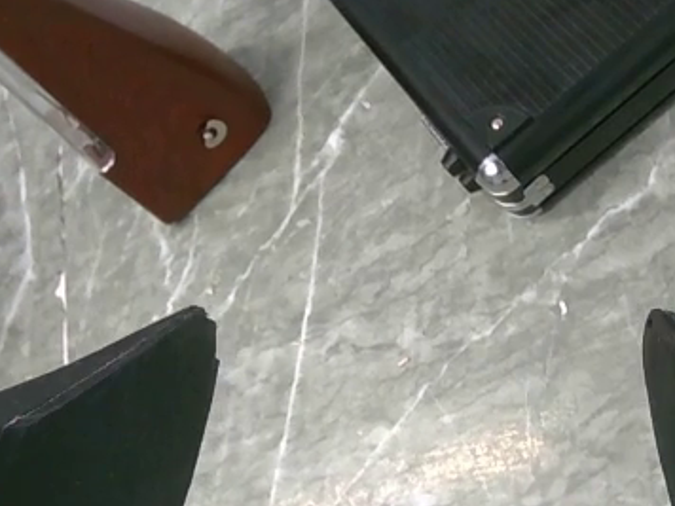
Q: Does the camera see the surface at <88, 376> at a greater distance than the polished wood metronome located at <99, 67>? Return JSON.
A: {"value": false}
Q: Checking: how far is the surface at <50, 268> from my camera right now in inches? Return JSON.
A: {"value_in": 22.9}
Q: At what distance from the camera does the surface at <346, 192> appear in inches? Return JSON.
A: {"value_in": 18.2}
